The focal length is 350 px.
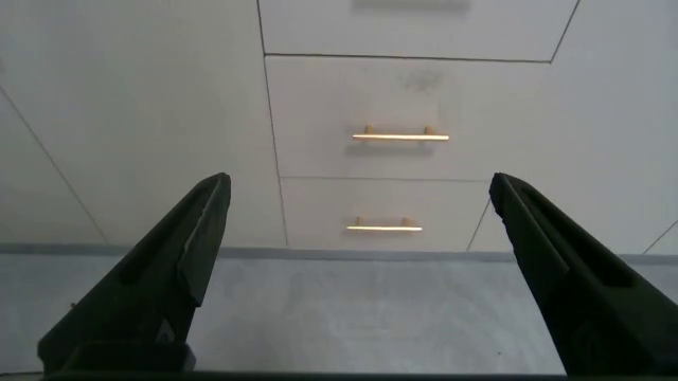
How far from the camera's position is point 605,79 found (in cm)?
52.3

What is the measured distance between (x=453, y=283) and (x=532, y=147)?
346 millimetres

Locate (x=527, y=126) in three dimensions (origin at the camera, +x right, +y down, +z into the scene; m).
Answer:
(0.318, -0.106, 0.581)

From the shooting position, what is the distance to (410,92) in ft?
1.750

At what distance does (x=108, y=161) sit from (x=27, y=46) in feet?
0.688

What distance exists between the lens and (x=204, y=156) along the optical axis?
2.025 ft

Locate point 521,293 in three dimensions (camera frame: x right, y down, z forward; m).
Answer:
(0.416, 0.237, 0.782)

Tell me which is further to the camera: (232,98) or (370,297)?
(370,297)

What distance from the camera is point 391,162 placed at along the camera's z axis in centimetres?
63.4

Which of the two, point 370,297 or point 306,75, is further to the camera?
point 370,297

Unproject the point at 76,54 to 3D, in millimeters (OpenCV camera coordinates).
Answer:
(-367, -190, 484)

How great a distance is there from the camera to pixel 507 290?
0.780 m

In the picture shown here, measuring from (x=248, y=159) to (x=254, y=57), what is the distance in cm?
19.3

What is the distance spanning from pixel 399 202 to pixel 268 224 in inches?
11.28

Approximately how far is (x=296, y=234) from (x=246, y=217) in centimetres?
11.7

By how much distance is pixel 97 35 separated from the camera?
0.465 m

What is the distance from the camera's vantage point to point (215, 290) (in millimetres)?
766

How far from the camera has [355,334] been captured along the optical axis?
0.690 metres

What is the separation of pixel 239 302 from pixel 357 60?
1.833 feet

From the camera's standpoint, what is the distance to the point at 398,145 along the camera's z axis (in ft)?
1.986
